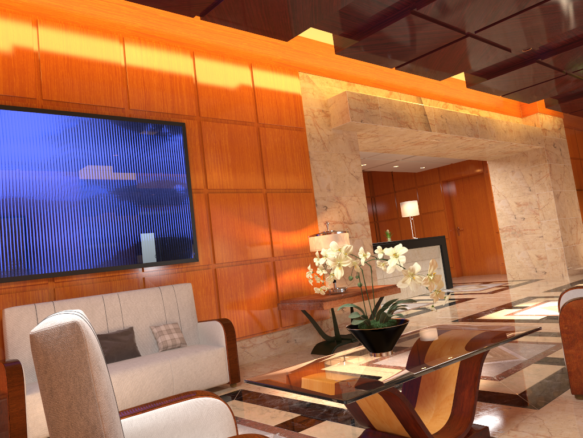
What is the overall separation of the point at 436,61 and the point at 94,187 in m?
4.37

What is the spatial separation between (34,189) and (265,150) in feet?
8.58

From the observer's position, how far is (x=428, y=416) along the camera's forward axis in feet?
8.85

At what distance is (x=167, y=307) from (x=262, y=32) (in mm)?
2781

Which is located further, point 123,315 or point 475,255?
point 475,255

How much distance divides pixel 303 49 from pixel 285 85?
0.72 metres

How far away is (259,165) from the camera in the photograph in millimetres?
5924

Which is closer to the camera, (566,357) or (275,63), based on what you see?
(566,357)

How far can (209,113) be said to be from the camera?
220 inches

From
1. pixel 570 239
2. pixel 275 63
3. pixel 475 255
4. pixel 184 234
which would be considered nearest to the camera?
pixel 184 234

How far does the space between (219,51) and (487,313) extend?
15.9ft

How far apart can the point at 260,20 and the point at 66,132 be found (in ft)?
6.67

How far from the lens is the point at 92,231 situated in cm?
448

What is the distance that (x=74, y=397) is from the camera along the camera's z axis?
120 centimetres

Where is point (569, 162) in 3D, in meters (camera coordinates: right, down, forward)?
(6.33, -0.82, 11.50)

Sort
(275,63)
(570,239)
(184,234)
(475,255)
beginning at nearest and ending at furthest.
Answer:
1. (184,234)
2. (275,63)
3. (570,239)
4. (475,255)

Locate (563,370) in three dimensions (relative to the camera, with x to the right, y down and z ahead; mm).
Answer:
(1988, 1250, 3682)

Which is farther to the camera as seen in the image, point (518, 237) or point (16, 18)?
point (518, 237)

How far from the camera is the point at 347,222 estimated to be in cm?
681

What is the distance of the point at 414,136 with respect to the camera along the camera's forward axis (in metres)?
8.05

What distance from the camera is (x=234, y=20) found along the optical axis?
4682 millimetres

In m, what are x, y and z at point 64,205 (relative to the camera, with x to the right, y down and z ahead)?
(-1.96, 0.05, 4.36)

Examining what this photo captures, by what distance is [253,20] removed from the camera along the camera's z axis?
15.5 feet
